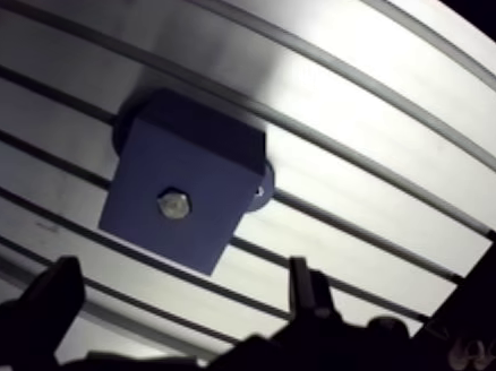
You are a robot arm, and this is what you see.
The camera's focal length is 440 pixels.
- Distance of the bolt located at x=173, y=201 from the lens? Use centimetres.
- 23.2 centimetres.
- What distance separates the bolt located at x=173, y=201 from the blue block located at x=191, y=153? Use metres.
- 0.030 metres.
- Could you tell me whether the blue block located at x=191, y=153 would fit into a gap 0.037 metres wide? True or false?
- False.
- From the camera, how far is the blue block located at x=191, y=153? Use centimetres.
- 22.0 centimetres.
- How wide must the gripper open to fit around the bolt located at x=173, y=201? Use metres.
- 0.018 metres.
